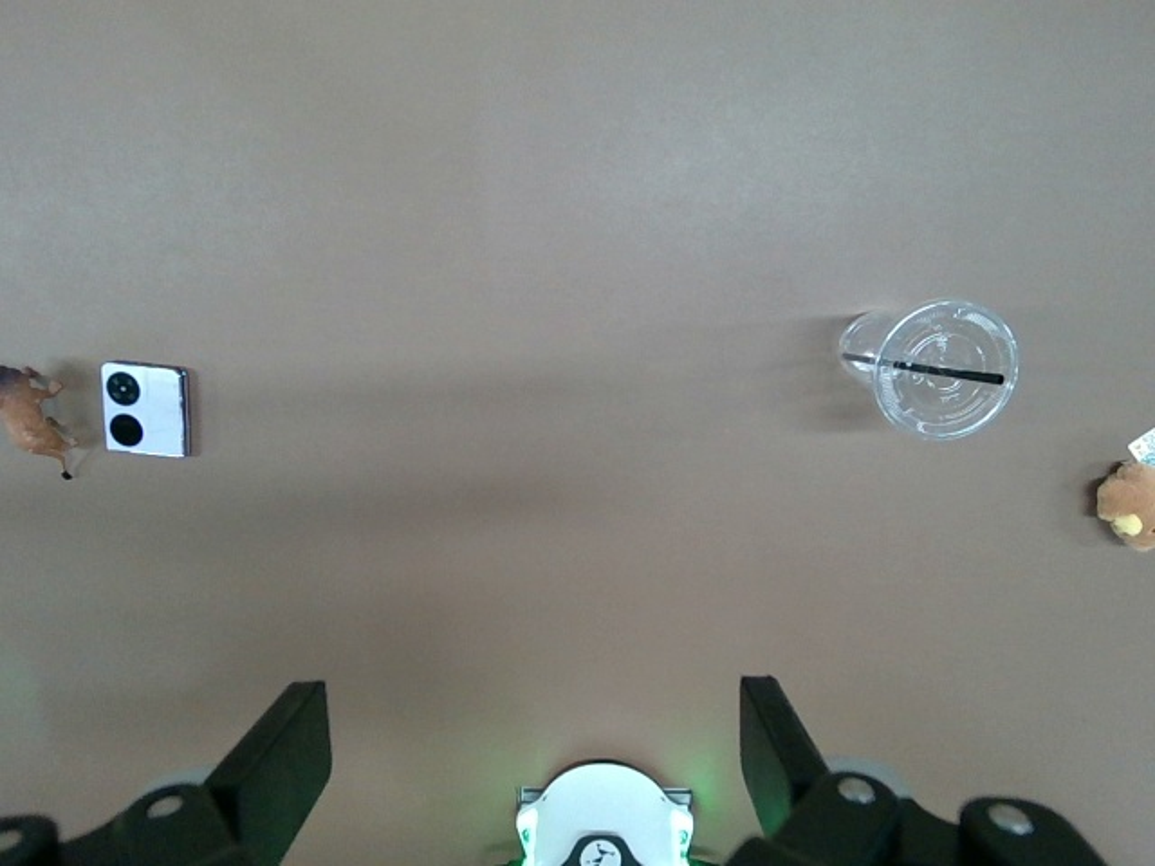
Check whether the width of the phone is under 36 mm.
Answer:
no
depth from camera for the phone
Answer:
The camera is 645 mm from the phone.
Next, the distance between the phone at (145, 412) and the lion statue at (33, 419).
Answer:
Roughly 103 mm in a straight line.
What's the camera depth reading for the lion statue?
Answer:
The camera is 641 mm from the lion statue.
